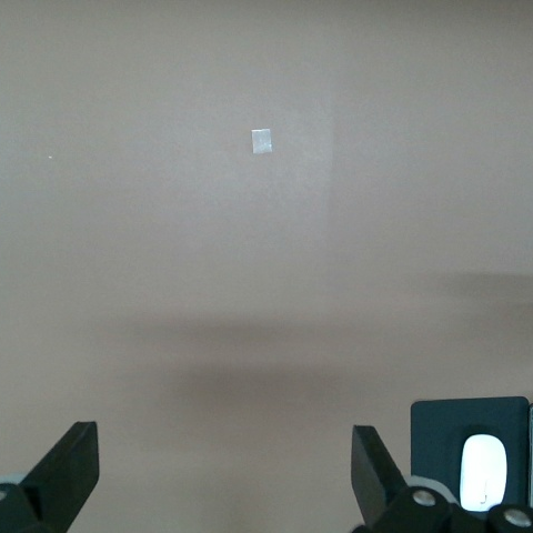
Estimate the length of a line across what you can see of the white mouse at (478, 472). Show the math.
True span: about 5.9 cm
Edges: (460, 471), (505, 474)
Span in pixels = sqrt((505 - 460)^2 + (474 - 471)^2) = 45 px
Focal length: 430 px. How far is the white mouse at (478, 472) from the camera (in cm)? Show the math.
Distance = focal length * true span / span in pixels = 430 * 5.9 / 45 = 56.4 cm
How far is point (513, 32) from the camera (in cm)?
53.5
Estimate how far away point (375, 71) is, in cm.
54.4
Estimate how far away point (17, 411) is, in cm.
60.1
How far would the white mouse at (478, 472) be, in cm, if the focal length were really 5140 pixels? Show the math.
Distance = focal length * true span / span in pixels = 5140 * 5.9 / 45 = 673.9 cm
